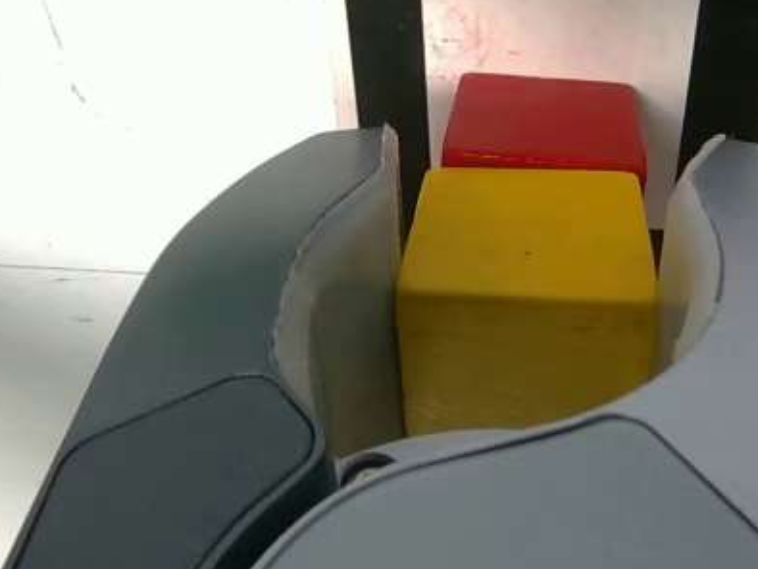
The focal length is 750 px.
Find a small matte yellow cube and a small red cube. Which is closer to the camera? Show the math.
Small matte yellow cube: pixel (528, 291), depth ≈ 11.6 cm
Small red cube: pixel (510, 122), depth ≈ 15.8 cm
Comparison: 11.6 < 15.8
Closer: small matte yellow cube
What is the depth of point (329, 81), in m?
0.188
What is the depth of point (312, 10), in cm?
17.9
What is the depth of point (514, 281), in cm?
11.8
